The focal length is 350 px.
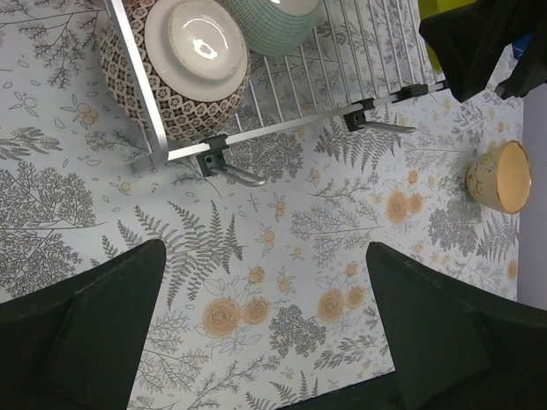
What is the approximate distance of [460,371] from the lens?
0.257 feet

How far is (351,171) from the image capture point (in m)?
0.442

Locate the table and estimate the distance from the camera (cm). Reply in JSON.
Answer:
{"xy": [258, 345], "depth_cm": 37.4}

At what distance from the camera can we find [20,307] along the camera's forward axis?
0.248 ft

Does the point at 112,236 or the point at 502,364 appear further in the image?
the point at 112,236

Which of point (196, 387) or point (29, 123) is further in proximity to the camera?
point (196, 387)

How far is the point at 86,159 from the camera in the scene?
0.933 ft

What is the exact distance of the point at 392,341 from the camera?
4.75 inches

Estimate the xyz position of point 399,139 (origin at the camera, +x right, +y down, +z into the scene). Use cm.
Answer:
(17.7, -9.2, 49.0)

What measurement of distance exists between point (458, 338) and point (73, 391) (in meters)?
0.092

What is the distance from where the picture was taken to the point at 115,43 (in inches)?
9.07

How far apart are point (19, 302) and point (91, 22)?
28.5 centimetres

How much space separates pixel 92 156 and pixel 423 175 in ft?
1.451

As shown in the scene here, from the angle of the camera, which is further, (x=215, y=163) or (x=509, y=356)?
(x=215, y=163)

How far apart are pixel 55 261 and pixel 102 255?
0.116ft

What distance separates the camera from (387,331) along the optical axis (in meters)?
0.126

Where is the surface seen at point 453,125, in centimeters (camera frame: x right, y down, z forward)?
(29.0, -12.8, 56.0)

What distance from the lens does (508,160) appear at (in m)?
0.542
